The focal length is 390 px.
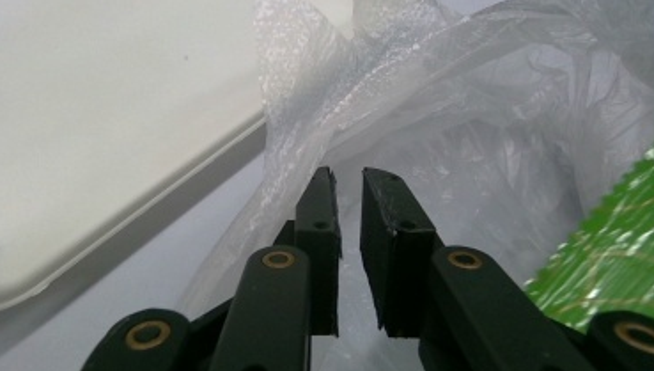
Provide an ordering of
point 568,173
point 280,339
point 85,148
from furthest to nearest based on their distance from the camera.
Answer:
point 568,173 > point 85,148 > point 280,339

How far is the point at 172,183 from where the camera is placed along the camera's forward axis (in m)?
0.143

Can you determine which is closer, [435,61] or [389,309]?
[389,309]

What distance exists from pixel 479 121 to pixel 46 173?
20.4 cm

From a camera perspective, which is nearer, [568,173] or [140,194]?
[140,194]

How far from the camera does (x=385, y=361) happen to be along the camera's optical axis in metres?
0.152

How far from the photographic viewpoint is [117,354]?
0.051 metres

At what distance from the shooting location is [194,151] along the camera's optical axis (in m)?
0.153

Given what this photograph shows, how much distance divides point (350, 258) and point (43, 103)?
0.433 feet

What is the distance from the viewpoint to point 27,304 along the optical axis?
0.371ft

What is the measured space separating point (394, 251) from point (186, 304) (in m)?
0.086

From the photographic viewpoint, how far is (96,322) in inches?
4.67

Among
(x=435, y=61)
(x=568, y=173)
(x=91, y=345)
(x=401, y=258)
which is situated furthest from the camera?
(x=568, y=173)

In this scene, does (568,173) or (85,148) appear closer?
(85,148)

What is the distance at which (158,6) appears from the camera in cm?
17.1

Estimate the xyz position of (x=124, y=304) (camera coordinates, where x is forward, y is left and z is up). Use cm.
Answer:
(12.4, 6.7, -4.0)

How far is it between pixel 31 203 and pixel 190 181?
0.052 m

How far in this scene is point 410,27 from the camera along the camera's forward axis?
0.642 ft

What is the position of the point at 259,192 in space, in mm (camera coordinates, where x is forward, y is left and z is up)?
(151, 27, -3)

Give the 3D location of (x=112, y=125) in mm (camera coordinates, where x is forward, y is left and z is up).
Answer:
(143, 82, 23)

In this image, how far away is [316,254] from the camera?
0.075 meters

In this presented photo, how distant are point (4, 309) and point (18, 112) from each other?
68 mm

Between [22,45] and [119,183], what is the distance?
65 mm
